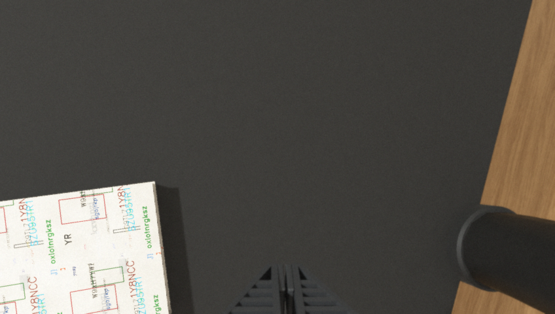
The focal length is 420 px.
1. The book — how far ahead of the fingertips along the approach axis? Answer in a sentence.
Looking down the gripper's axis, the fingertips are behind the book by 7.1 in.
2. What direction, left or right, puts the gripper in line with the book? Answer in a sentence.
Aligning the TCP with the book requires a shift to the left.
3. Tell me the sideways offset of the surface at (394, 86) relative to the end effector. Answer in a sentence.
I need to move sideways to line up with the surface at (394, 86), and the move is 5.2 in to the right.
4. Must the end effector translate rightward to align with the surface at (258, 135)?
no
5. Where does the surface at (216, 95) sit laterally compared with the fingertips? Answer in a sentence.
The left/right gap between the gripper fingers and the surface at (216, 95) measures 2.0 in to the left.
